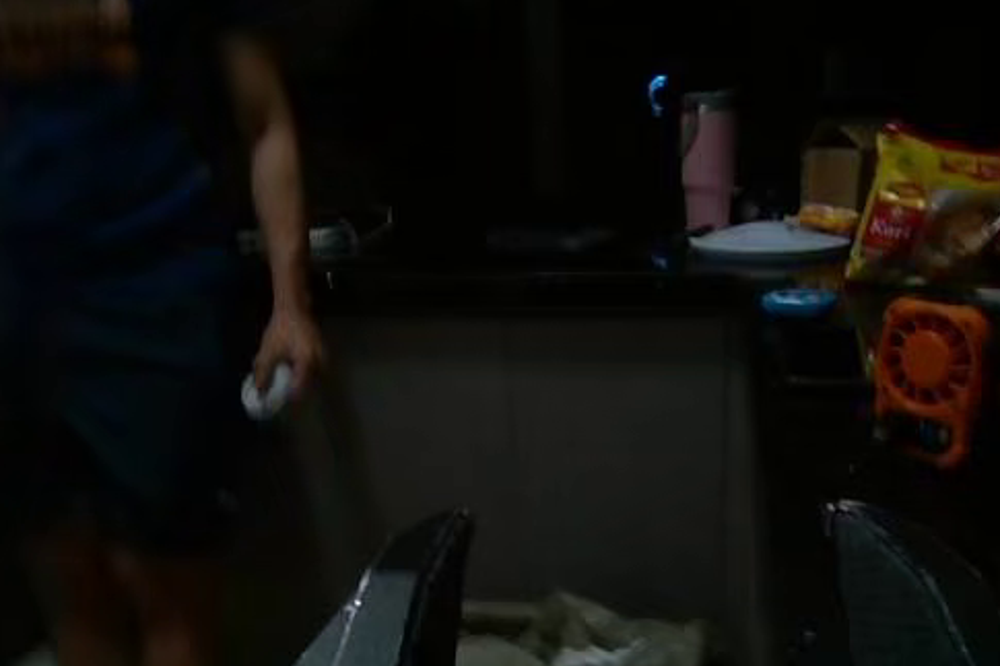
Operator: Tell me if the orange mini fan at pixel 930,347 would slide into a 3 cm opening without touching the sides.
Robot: no
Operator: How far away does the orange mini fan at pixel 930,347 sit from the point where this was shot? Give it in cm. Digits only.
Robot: 42.7
